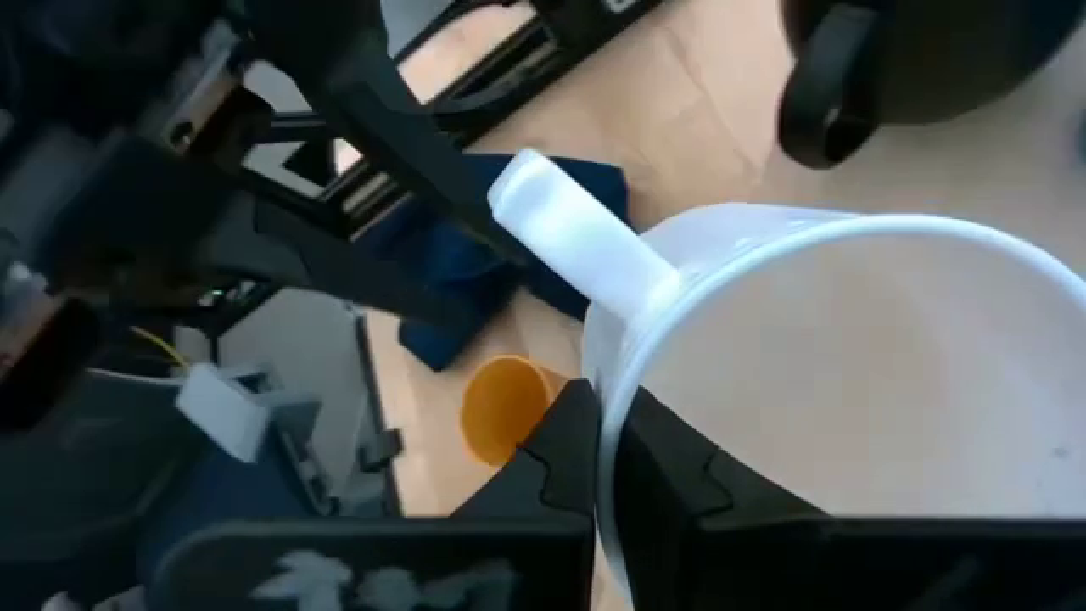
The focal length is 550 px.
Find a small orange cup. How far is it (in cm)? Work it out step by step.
Location: (515, 387)
Edges: (470, 451), (531, 362)
Span in pixels = √((531 - 470)² + (451 - 362)²) = 108 px
Actual span ≈ 7.6 cm
Depth = focal length · actual span / span in pixels = 550 · 7.6 / 108 = 38.7 cm
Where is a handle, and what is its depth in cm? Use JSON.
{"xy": [827, 124], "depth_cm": 19.9}
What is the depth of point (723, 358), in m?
0.137
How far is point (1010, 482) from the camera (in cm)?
11.5
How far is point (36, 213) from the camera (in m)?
0.101
